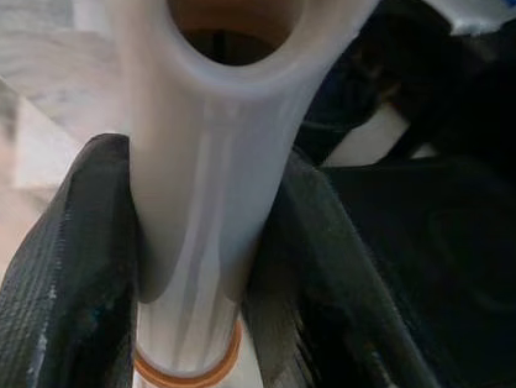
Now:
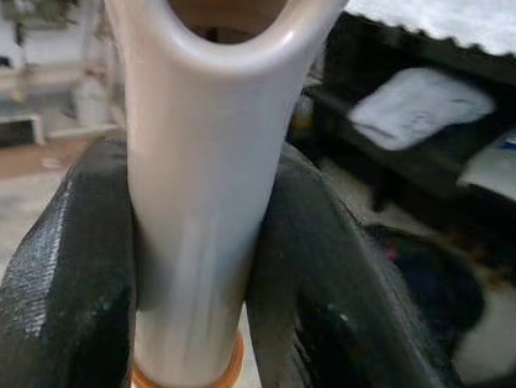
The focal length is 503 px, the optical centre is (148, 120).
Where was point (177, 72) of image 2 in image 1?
moved
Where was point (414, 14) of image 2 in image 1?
out of view
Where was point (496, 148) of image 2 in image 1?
out of view
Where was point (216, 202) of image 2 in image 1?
moved
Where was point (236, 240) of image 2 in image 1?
on the gripper
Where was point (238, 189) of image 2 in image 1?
moved
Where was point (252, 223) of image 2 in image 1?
on the gripper
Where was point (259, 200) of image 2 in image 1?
on the gripper
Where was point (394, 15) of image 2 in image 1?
out of view
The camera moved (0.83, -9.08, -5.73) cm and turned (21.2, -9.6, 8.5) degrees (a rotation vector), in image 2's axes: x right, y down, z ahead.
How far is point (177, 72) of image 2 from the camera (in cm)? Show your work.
In image 1: it moved, so can't triangulate
Estimated depth ≈ 5.7 cm
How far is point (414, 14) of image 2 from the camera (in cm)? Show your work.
In image 1: out of view, so can't triangulate
Estimated depth ≈ 101.7 cm
